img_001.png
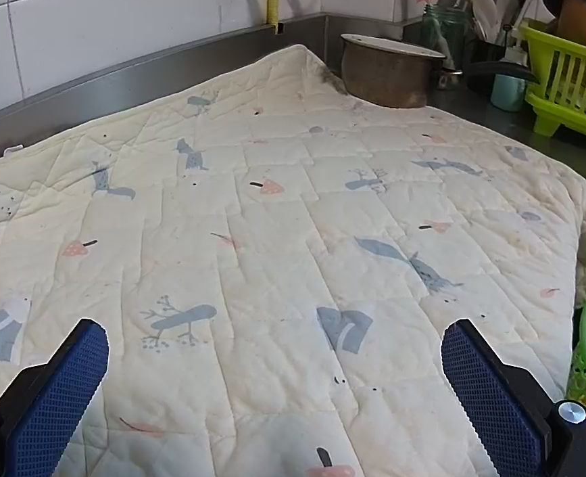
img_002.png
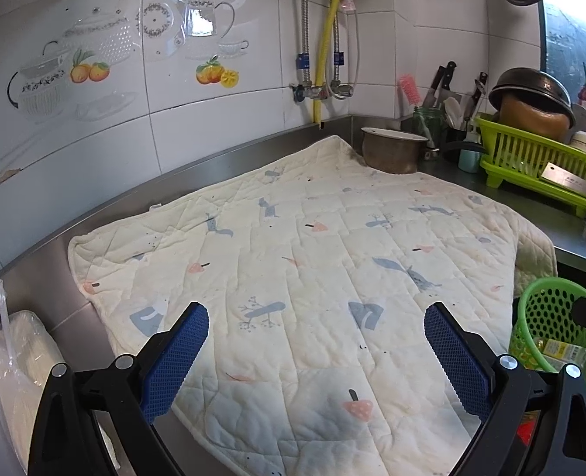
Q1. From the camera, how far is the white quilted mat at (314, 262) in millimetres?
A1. 374 millimeters

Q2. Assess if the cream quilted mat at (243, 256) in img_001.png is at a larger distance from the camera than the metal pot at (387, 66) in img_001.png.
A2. no

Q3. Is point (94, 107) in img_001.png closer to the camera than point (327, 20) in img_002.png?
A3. yes

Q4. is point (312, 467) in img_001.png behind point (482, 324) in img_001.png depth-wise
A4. no

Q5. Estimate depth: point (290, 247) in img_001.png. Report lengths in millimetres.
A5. 361 millimeters

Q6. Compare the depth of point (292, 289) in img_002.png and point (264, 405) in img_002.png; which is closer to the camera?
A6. point (264, 405) in img_002.png

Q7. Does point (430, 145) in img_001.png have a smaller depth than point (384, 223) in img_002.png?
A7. no

